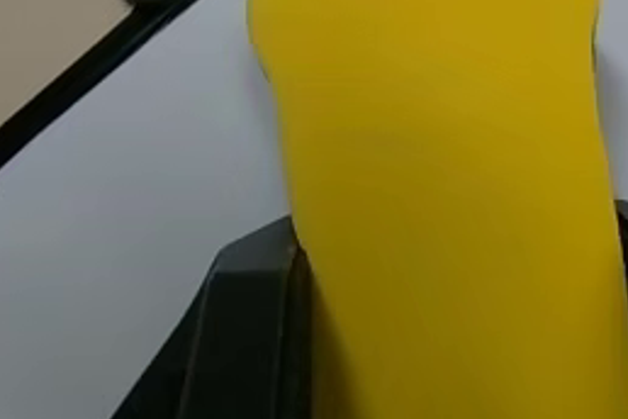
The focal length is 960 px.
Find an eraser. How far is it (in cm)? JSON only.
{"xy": [449, 310], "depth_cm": 8.5}
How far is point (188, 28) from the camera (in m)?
0.13
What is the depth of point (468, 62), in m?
0.09
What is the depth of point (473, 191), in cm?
8.9
